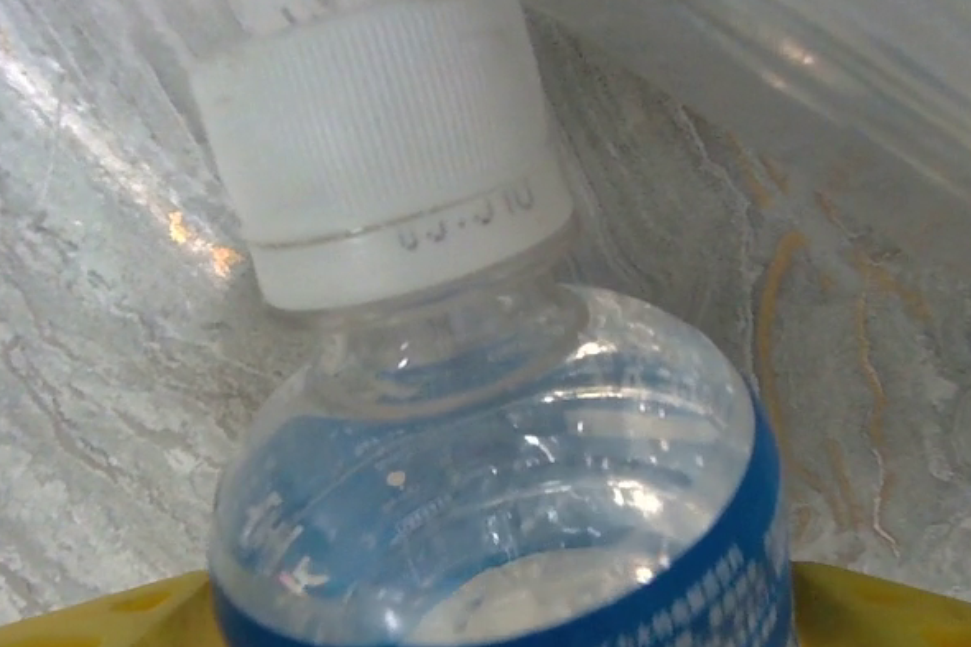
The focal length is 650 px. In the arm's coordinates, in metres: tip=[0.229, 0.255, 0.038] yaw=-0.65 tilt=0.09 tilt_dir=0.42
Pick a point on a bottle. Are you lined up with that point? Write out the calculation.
Bottle: at (499, 535)
Spot straight below the gripper: (501, 505)
Gap right in the picture: about -0.001 m
Gap up in the picture: about 0.023 m (measured parallel to the ground, though from here the point appears below the landing spot)
Picture right, in the arm's axes = (cos(yaw), sin(yaw)) = (cos(-0.65), sin(-0.65)) = (0.796, -0.605)
Picture up, in the arm's axes = (-sin(yaw), cos(yaw)) = (0.605, 0.796)
Move = gap right * picture right + gap up * picture up = -0.001 * (0.796, -0.605) + 0.023 * (0.605, 0.796) = (0.013, 0.019) m
Target = tip + move = (0.229, 0.255) + (0.013, 0.019) = (0.242, 0.274) m
Length of the move = sqrt(0.013^2 + 0.019^2) = 0.023 m
Lined up (within 0.02 m)? 0.023 >= 0.02, so no
